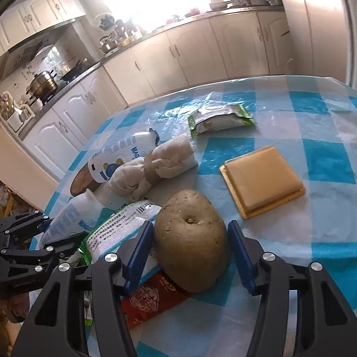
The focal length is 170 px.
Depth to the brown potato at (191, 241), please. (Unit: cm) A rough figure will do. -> 10 centimeters.
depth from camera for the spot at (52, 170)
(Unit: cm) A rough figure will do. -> 113 centimeters.
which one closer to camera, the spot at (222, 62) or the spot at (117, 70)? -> The spot at (222, 62).
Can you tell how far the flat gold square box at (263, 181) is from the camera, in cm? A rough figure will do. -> 13 centimeters.
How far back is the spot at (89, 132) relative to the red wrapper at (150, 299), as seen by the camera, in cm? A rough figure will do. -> 138 centimeters.
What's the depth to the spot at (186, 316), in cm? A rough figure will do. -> 9 centimeters.
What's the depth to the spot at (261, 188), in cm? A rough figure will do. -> 13 centimeters.
